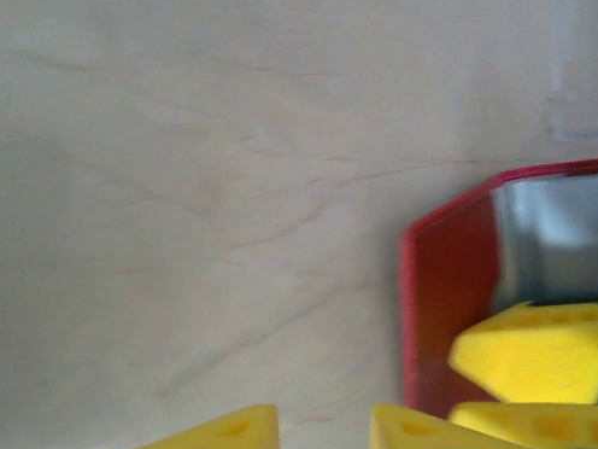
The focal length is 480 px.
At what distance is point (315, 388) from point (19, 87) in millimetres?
119

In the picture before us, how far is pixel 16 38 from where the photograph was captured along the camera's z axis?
10.7 centimetres

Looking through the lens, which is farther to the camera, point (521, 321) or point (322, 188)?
point (521, 321)

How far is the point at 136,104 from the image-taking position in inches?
4.76

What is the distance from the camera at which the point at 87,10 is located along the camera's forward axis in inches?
4.47

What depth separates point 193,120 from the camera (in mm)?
128

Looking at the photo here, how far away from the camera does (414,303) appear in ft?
0.529

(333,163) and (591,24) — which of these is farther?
(591,24)

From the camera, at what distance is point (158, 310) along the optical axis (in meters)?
0.127

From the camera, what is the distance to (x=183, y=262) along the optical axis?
0.130m

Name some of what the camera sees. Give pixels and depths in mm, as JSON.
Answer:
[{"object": "card holder", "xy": [449, 296], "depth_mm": 173}]

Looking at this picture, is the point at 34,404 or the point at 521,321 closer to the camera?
the point at 34,404

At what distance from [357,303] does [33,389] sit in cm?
9.8

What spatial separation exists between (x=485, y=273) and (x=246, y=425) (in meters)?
0.139

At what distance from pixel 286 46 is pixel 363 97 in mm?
31

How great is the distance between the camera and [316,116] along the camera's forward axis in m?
0.148

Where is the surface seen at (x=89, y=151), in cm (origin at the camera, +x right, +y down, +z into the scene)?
(-5.0, -1.7, 11.6)

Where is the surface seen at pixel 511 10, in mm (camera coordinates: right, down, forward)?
(86, -87, 191)
